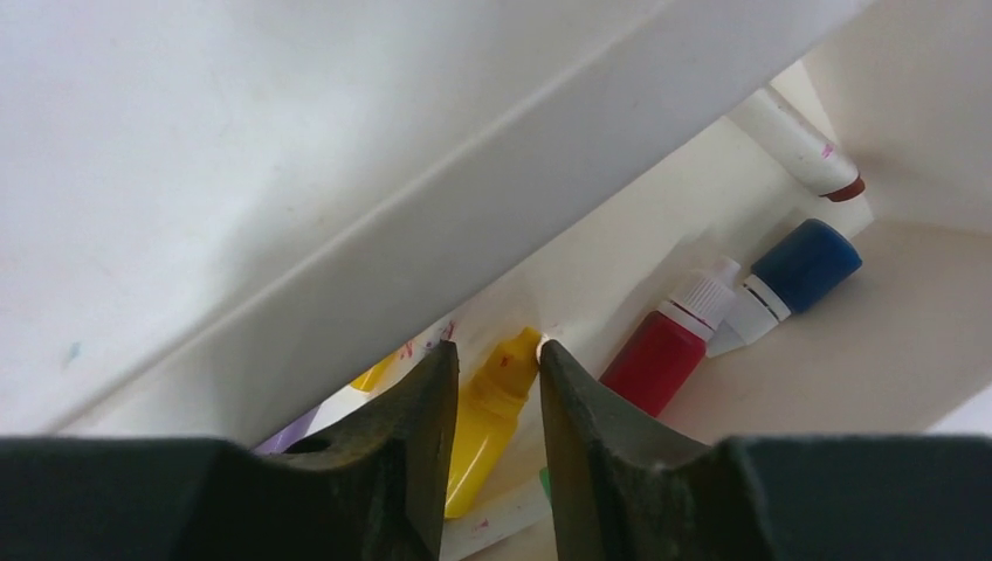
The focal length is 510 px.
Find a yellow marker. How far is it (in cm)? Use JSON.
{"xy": [494, 392], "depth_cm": 14.7}
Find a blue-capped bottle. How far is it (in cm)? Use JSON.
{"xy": [814, 260], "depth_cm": 14.6}
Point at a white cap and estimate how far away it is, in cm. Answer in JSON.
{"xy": [704, 297], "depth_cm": 14.8}
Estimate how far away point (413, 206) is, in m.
0.061
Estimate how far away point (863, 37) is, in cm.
12.5
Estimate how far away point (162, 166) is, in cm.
6.3
